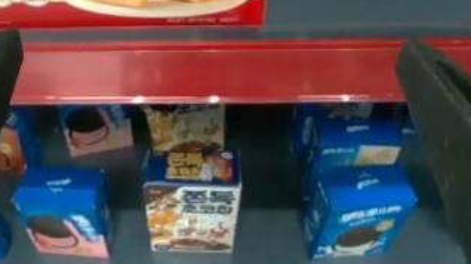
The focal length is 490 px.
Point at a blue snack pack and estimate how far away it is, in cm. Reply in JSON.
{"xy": [363, 199], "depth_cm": 53.5}
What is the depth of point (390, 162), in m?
0.581
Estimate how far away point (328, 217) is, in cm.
54.7
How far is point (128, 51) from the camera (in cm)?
30.2
